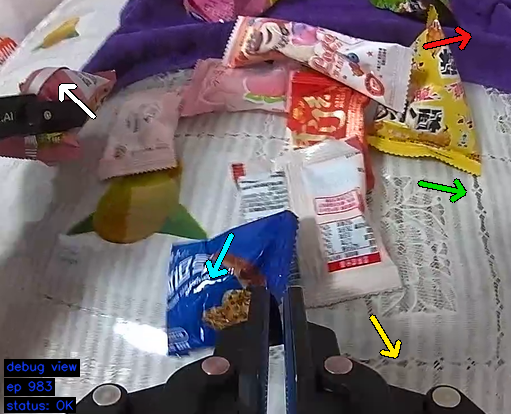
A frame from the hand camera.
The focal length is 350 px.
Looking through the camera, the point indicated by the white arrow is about 0.188 m away.
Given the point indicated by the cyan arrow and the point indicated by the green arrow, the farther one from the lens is the point indicated by the green arrow.
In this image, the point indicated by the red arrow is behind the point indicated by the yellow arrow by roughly 0.056 m.
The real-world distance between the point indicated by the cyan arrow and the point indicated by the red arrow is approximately 0.220 m.
